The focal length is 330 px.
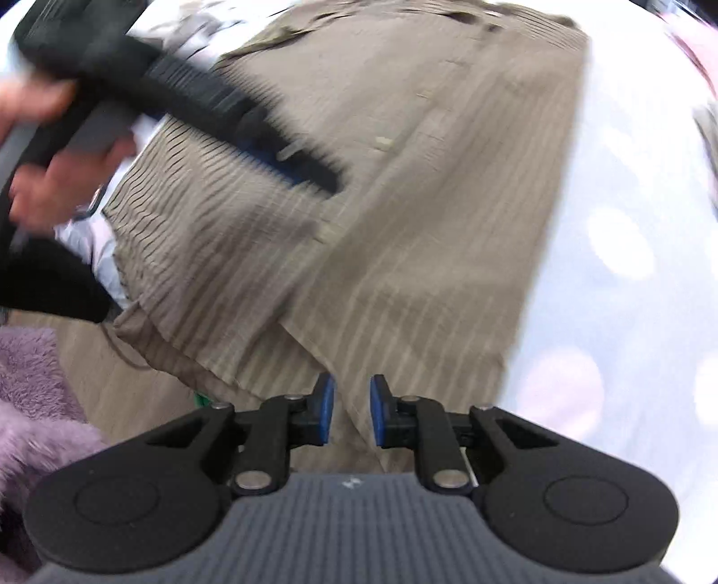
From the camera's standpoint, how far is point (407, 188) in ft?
0.890

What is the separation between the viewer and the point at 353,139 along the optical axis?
30.1cm

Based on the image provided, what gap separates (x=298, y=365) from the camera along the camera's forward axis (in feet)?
0.773

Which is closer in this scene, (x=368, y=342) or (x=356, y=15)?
(x=368, y=342)

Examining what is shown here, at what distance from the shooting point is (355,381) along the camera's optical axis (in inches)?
8.77

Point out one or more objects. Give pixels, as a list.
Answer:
- purple fleecy sleeve (31, 404)

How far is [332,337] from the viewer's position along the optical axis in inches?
9.23

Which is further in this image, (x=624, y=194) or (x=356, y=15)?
(x=356, y=15)

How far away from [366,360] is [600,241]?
0.233 m

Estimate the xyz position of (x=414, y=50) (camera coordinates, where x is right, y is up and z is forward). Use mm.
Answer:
(77, 354, 367)

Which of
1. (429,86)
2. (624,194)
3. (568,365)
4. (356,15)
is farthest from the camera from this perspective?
(356,15)

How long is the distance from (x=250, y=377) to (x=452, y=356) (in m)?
0.147

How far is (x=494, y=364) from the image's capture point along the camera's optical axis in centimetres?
21.5

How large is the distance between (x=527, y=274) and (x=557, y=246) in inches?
1.77

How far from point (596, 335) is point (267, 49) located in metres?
0.597

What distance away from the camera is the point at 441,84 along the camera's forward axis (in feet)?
1.083

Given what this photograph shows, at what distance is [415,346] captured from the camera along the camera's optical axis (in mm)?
227

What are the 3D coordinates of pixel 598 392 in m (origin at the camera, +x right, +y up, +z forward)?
(0.182, -0.068, 0.201)
